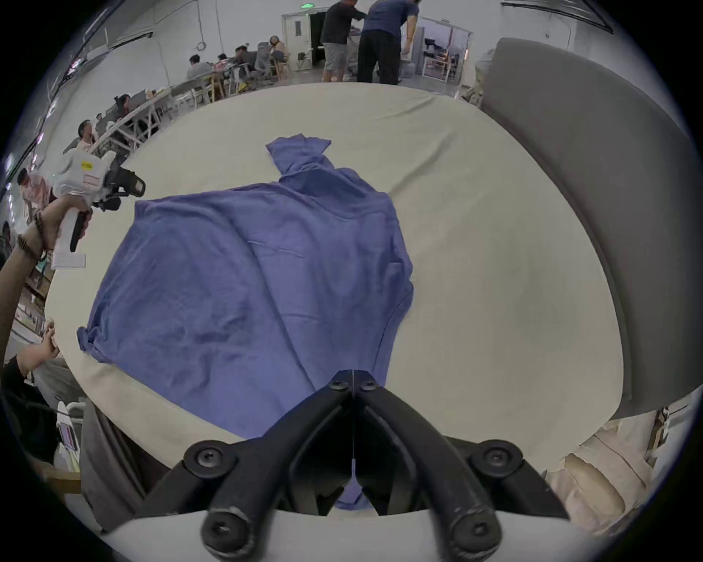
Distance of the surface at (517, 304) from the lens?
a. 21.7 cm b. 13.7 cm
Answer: a
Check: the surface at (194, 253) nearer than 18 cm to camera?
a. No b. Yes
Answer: a
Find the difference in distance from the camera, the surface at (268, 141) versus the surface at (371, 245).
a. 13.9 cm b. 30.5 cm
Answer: a
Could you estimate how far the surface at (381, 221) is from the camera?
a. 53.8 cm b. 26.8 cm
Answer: b
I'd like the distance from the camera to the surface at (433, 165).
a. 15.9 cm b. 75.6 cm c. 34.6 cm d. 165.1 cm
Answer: c
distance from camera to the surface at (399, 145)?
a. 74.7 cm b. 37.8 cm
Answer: b
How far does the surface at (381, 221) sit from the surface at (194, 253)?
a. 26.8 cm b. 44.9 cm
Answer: a
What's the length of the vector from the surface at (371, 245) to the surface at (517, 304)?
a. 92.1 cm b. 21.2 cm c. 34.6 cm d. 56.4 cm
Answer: b
